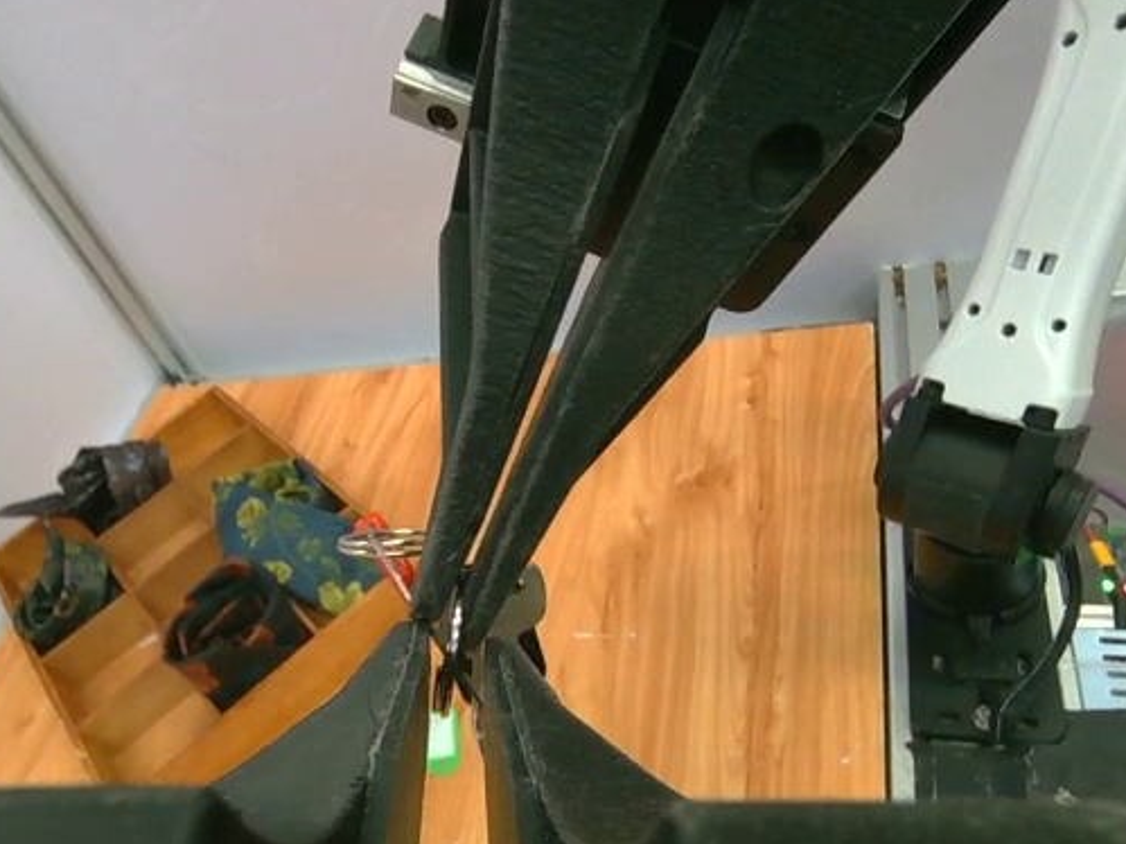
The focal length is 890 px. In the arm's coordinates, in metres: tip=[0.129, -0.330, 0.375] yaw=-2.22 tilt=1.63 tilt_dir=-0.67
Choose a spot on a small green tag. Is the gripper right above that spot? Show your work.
Small green tag: at (447, 759)
Going straight down, the gripper lands at: (449, 645)
Error right in the picture ≈ -0.134 m
Error up in the picture ≈ 0.188 m (measured parallel to the ground, though from here the point appears below the landing spot)
Picture right, in the arm's axes = (cos(yaw), sin(yaw)) = (cos(-2.22), sin(-2.22)) = (-0.605, -0.797)
Picture up, in the arm's axes = (-sin(yaw), cos(yaw)) = (0.797, -0.605)
Move = error right * picture right + error up * picture up = -0.134 * (-0.605, -0.797) + 0.188 * (0.797, -0.605) = (0.231, -0.007) m
Goal = tip + move = (0.129, -0.330) + (0.231, -0.007) = (0.360, -0.337) m
Length of the move = sqrt(0.231^2 + (-0.007)^2) = 0.231 m
Lined up (within 0.02 m)? 0.231 >= 0.02, so no
